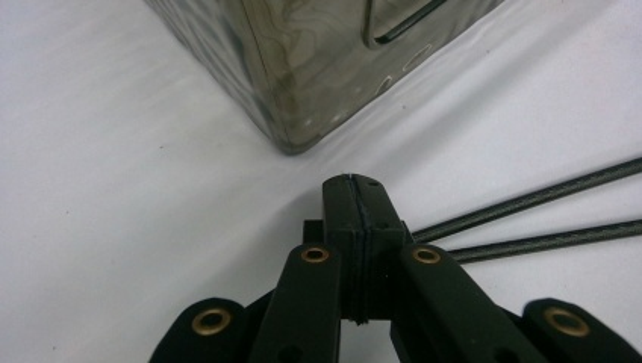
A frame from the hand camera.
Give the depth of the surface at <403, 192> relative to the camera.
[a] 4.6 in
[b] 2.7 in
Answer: [a] 4.6 in
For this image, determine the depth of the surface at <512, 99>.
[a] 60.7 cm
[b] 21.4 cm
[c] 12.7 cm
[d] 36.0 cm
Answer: [c] 12.7 cm
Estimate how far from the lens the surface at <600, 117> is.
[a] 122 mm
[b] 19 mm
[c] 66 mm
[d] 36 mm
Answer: [a] 122 mm
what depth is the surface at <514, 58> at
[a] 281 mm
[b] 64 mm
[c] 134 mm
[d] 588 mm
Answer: [c] 134 mm
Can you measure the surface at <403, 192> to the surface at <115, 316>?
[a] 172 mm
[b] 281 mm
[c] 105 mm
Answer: [c] 105 mm
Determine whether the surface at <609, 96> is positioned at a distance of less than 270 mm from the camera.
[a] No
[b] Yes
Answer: [b] Yes
